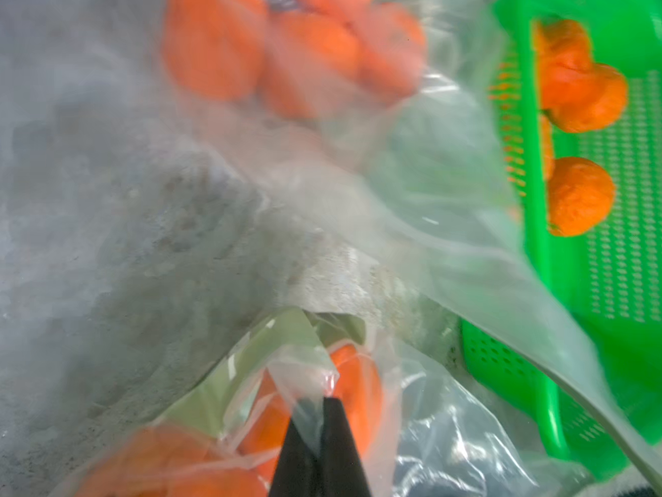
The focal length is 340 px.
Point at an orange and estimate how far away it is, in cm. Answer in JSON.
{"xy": [215, 24], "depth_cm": 17.1}
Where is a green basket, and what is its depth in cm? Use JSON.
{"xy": [622, 275], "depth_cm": 37.4}
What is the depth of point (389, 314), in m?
0.28
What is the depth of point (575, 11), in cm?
31.5
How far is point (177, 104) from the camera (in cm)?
21.3
